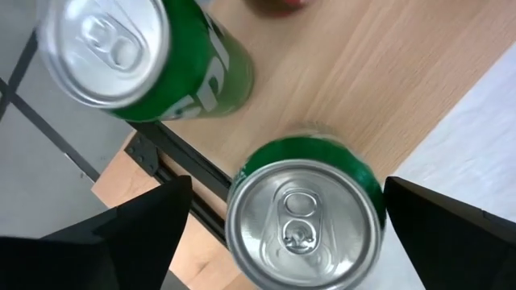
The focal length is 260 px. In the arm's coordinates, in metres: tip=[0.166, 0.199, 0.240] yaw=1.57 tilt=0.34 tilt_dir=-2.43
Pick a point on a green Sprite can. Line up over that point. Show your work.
Green Sprite can: at (305, 218)
Where the gripper would land: (284, 193)
Gap right in the image ≈ 0.010 m
Gap up in the image ≈ -0.003 m
Image right, in the arm's axes = (cos(yaw), sin(yaw)) = (cos(1.57), sin(1.57)) = (0.001, 1.000)
Image up, in the arm's axes = (-sin(yaw), cos(yaw)) = (-1.000, 0.001)
Move = gap right × image right + gap up × image up = 0.010 × (0.001, 1.000) + (-0.003) × (-1.000, 0.001) = (0.003, 0.010) m
Goal = tip + move = (0.166, 0.199) + (0.003, 0.010) = (0.169, 0.209) m
Length of the move = √(0.003² + 0.010²) = 0.010 m
Lined up already (within 0.02 m)? 0.010 < 0.02, so yes
